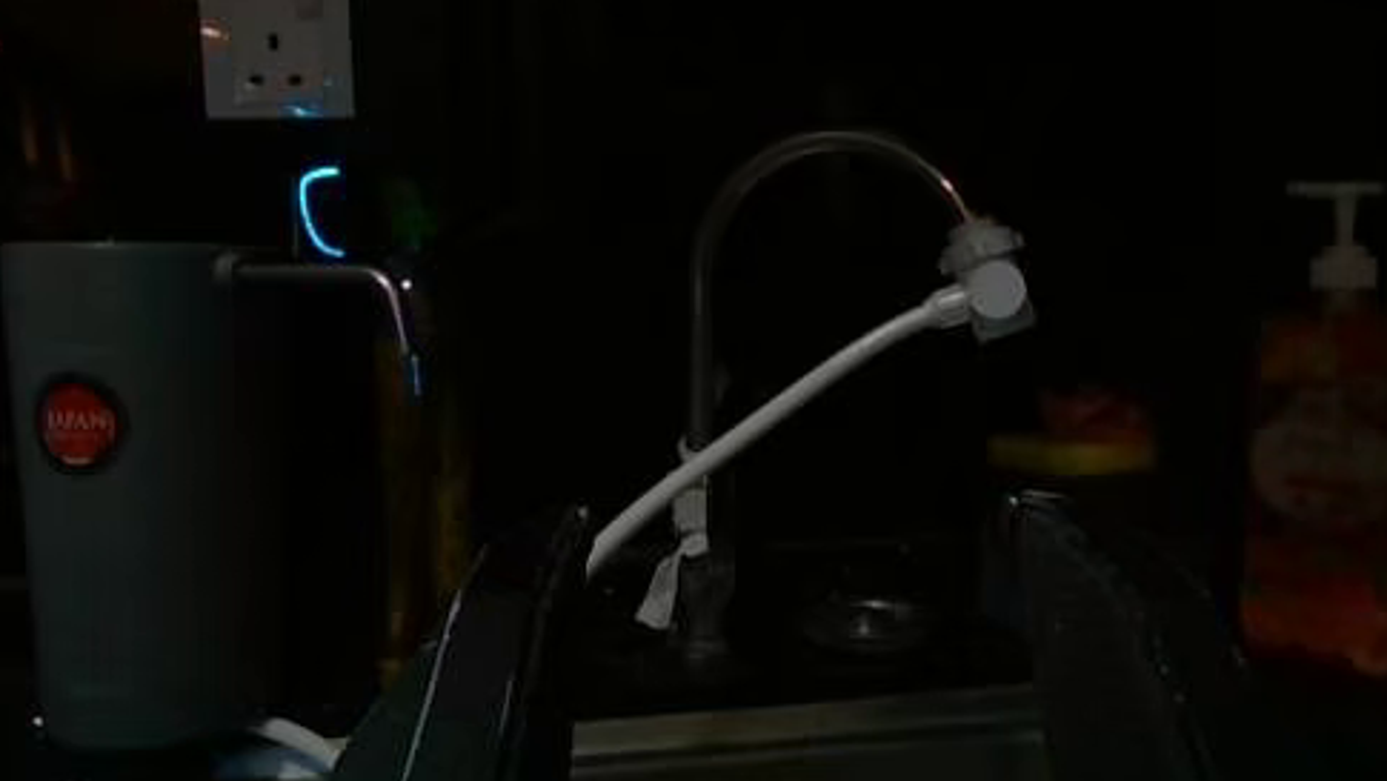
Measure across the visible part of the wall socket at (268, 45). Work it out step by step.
True size ≈ 8.2 cm
Edge pixels: (201, 45), (350, 45)
Size in the image = 350 - 201 = 149 px
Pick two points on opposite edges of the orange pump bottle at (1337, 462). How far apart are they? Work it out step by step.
True size ≈ 26.4 cm
Edge pixels: (1328, 660), (1350, 183)
Size in the image = √((1350 - 1328)² + (660 - 183)²) = 478 px
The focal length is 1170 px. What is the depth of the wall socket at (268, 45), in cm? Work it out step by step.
Distance = focal length × true size / size in the image = 1170 × 8.2 / 149 = 64.4 cm
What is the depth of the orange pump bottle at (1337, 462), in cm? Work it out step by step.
Distance = focal length × true size / size in the image = 1170 × 26.4 / 478 = 64.6 cm
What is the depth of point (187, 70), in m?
0.66
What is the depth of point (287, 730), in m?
0.59
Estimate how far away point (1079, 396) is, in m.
0.70
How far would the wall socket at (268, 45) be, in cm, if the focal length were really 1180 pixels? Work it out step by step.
Distance = focal length × true size / size in the image = 1180 × 8.2 / 149 = 64.9 cm
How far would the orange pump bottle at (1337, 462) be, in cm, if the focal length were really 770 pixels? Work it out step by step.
Distance = focal length × true size / size in the image = 770 × 26.4 / 478 = 42.5 cm
